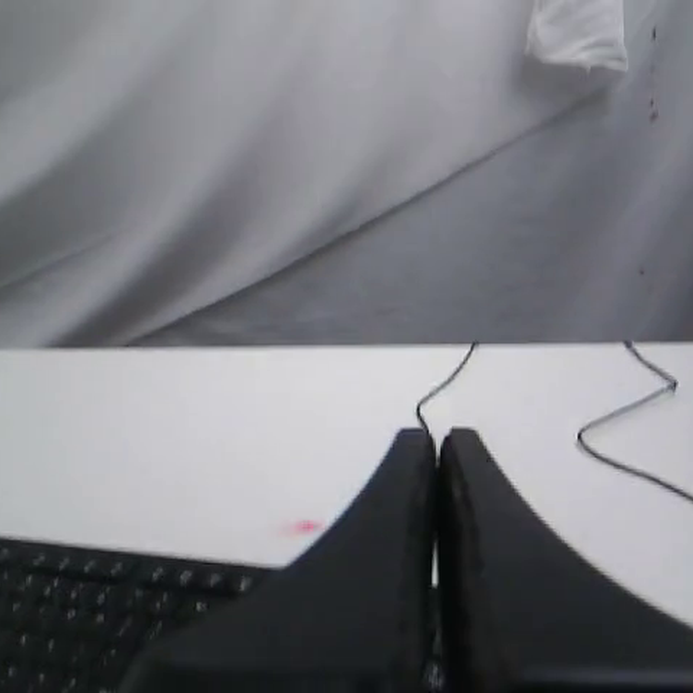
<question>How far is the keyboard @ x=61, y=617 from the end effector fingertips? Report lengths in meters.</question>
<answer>0.370</answer>
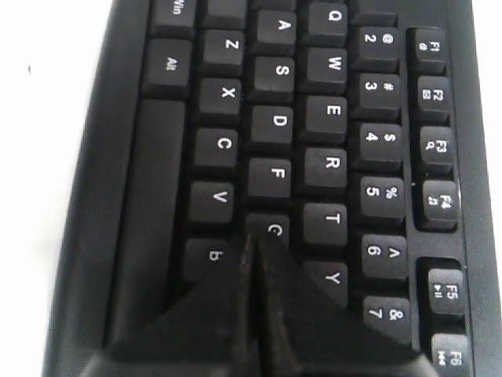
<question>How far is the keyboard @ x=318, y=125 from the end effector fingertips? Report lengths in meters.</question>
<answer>0.057</answer>
